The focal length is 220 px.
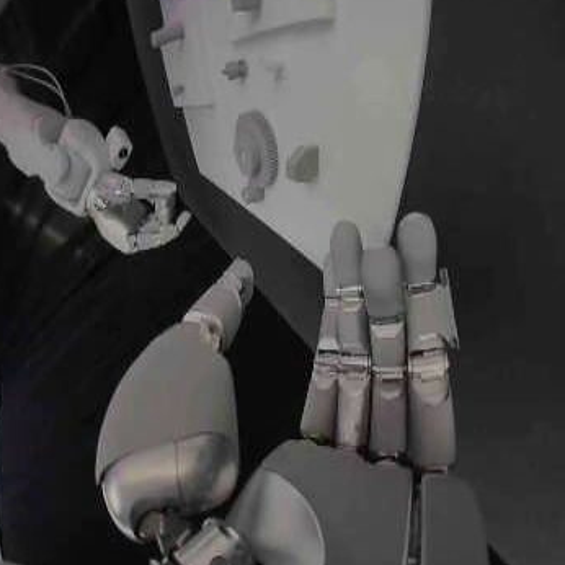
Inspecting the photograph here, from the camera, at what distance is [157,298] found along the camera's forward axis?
939mm

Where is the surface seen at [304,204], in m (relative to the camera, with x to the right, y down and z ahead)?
(0.019, -0.056, 0.194)

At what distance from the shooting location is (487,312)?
0.312 ft

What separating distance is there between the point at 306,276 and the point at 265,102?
153 mm

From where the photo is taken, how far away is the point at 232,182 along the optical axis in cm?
30.3

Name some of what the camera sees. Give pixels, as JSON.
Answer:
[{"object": "board", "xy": [373, 69]}]

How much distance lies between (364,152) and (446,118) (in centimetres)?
5.2

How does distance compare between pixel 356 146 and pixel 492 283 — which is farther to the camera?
pixel 356 146

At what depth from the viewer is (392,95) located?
93mm

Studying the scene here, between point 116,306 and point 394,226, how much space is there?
1.20 metres

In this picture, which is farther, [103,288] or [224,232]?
[103,288]

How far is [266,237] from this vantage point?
1.010 ft

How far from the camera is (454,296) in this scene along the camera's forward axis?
0.375 feet

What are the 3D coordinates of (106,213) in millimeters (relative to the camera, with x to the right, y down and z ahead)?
(-274, -94, 283)

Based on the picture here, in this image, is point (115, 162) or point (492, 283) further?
point (115, 162)

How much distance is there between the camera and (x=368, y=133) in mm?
115

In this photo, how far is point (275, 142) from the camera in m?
0.18

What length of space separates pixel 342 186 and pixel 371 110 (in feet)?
0.17
